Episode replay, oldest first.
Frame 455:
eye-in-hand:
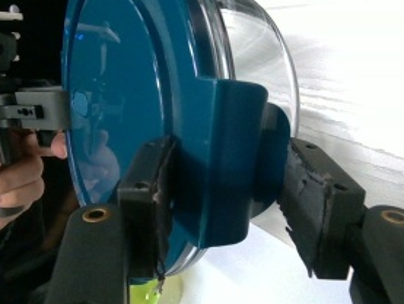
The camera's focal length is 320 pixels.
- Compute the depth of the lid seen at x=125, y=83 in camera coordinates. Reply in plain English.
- Looks like 14.0 cm.
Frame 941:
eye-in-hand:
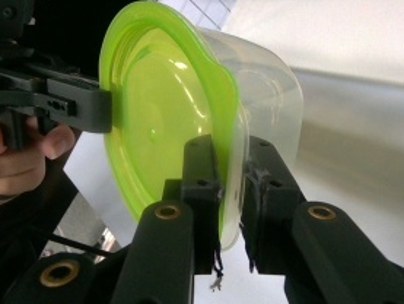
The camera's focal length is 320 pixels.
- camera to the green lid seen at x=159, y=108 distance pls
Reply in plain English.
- Around 14.3 cm.
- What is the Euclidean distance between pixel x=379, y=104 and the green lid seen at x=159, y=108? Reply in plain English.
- Roughly 17.8 cm.
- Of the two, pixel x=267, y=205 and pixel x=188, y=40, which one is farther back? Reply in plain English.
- I think pixel x=188, y=40.
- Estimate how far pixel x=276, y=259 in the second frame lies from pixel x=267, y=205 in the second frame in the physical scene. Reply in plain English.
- ~1.6 cm
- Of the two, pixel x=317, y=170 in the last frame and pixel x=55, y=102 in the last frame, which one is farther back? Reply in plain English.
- Pixel x=317, y=170 in the last frame is deeper.
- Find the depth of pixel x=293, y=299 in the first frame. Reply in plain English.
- Maybe 33.4 cm.
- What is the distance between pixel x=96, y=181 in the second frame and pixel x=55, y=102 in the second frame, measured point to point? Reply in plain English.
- Roughly 30.5 cm in a straight line.
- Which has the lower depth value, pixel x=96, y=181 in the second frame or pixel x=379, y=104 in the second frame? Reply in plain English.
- Closer: pixel x=379, y=104 in the second frame
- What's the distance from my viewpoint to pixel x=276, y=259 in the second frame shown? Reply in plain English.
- It's about 8.0 cm away.
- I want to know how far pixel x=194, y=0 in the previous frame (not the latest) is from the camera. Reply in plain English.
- Pixel x=194, y=0 in the previous frame (not the latest) sits about 9.5 cm away.
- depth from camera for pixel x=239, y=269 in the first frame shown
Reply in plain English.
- About 38.7 cm from the camera.
